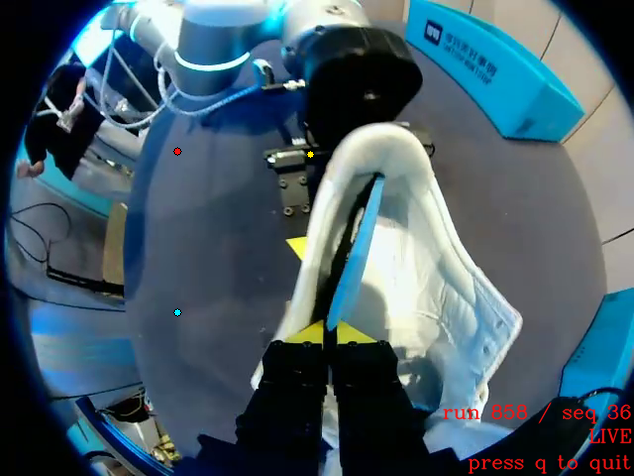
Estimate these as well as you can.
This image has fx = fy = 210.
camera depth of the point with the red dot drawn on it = 24.2 cm.
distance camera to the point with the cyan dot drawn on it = 18.3 cm.
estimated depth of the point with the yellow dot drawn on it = 14.4 cm.
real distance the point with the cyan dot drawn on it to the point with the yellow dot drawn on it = 22.0 cm.
